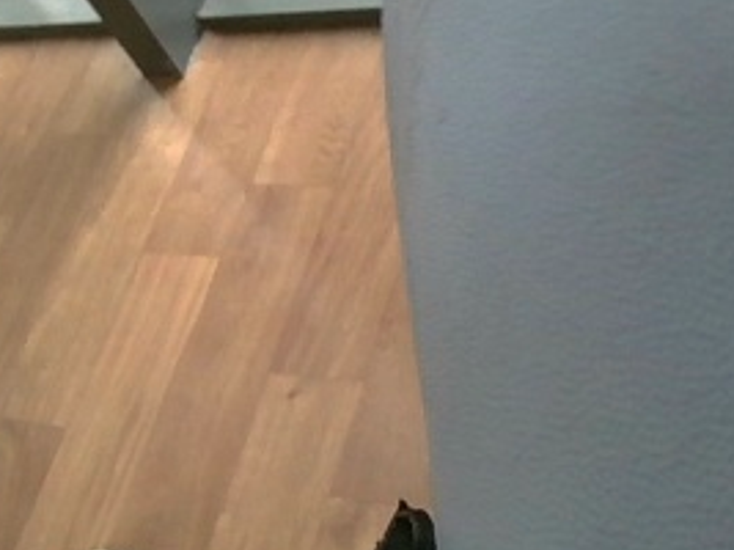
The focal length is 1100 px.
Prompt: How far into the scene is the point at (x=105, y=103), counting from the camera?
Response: about 1349 millimeters

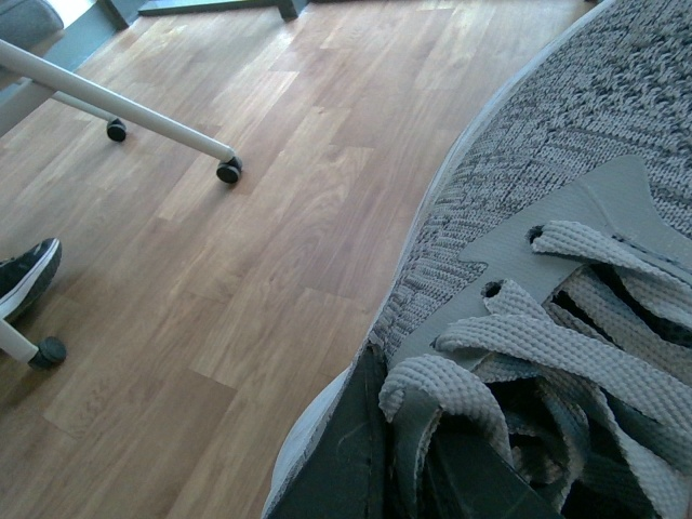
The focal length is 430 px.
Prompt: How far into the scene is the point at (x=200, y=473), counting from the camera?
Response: about 588 millimeters

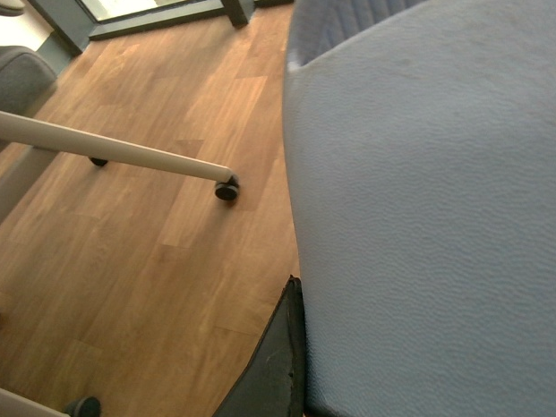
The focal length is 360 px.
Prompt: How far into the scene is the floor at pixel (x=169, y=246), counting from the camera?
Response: about 766 millimeters

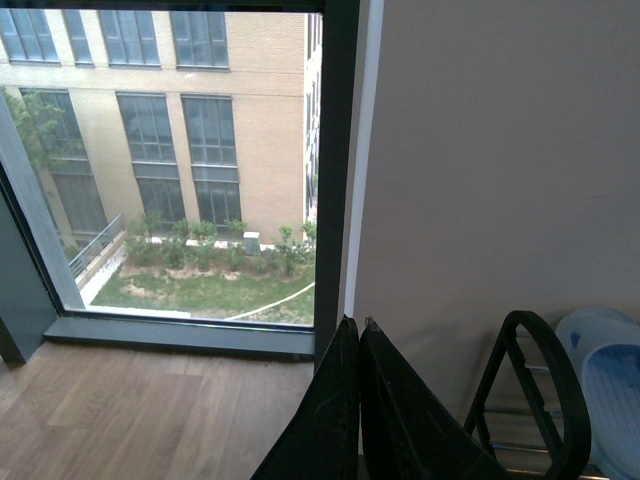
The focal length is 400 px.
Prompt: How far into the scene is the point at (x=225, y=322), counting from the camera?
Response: about 1174 millimeters

